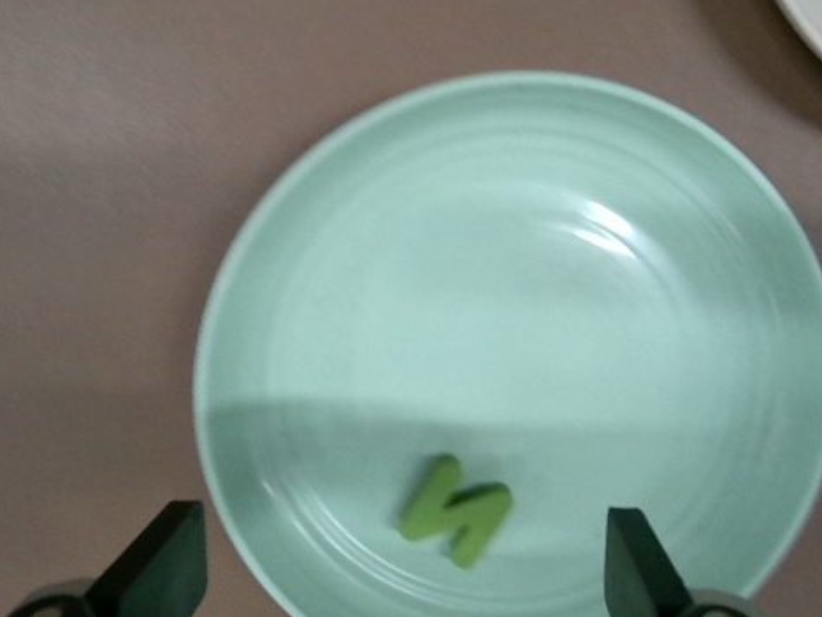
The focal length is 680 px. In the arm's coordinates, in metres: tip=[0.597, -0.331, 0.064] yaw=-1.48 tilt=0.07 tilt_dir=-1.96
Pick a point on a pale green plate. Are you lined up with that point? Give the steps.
Pale green plate: pixel (527, 275)
Spot straight below the gripper: (406, 443)
Gap right in the picture: about 0.041 m
Gap up in the picture: about 0.055 m
Picture right, in the arm's axes = (cos(yaw), sin(yaw)) = (cos(-1.48), sin(-1.48)) = (0.091, -0.996)
Picture up, in the arm's axes = (-sin(yaw), cos(yaw)) = (0.996, 0.091)
Move = gap right * picture right + gap up * picture up = 0.041 * (0.091, -0.996) + 0.055 * (0.996, 0.091) = (0.059, -0.036) m
New position = tip + move = (0.597, -0.331) + (0.059, -0.036) = (0.656, -0.367) m
Length of the move = sqrt(0.059^2 + (-0.036)^2) = 0.069 m
Lined up (within 0.02 m)? 0.069 >= 0.02, so no
